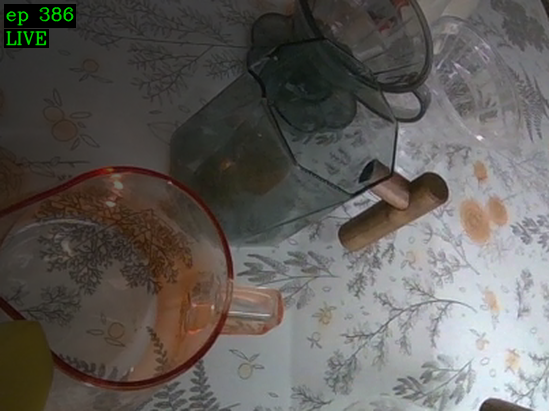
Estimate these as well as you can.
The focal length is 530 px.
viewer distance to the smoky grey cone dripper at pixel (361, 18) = 0.372m
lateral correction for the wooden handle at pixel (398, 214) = Right
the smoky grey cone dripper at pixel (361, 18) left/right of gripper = Right
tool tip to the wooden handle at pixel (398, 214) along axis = 0.181m
